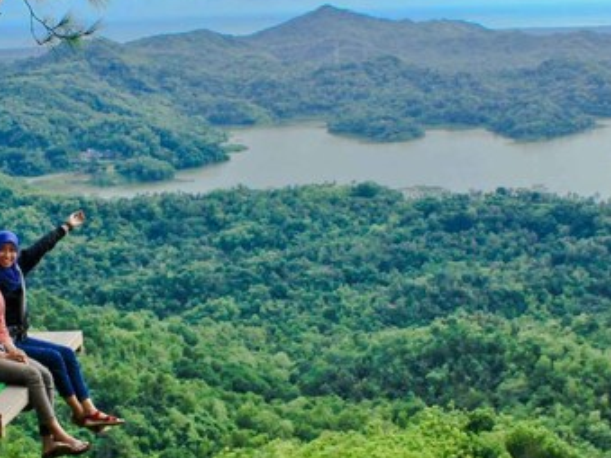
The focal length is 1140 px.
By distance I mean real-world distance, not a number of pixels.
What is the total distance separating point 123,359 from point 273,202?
3777 centimetres

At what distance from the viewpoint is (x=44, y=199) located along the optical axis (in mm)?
63957

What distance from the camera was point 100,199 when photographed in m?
72.6

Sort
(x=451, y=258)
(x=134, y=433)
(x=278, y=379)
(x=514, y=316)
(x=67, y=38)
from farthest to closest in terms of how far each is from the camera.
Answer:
(x=451, y=258), (x=514, y=316), (x=278, y=379), (x=134, y=433), (x=67, y=38)

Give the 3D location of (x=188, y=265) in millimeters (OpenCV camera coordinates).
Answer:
(-6056, 1912, 58621)

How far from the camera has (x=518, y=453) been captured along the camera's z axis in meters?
19.7

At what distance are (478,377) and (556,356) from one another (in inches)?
93.8

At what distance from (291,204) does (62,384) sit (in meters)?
64.4

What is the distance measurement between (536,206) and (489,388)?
33257mm

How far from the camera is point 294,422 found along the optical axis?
94.1ft

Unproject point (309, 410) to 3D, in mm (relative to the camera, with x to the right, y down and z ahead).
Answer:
(83, 4874, 30705)

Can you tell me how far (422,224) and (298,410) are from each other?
120ft

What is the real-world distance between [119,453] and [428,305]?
30282mm

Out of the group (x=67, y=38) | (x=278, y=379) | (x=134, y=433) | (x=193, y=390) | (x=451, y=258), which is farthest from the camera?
(x=451, y=258)

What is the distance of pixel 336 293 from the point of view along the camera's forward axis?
2177 inches

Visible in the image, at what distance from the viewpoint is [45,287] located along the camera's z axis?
56059 millimetres

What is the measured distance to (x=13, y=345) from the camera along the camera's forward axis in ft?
18.0

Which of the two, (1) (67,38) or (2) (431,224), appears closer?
(1) (67,38)

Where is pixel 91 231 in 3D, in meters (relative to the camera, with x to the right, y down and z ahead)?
(-12.22, 0.16, 64.45)

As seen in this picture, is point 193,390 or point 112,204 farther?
point 112,204

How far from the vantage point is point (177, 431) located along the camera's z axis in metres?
26.8

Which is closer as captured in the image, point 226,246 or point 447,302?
point 447,302

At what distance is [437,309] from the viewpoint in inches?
2066
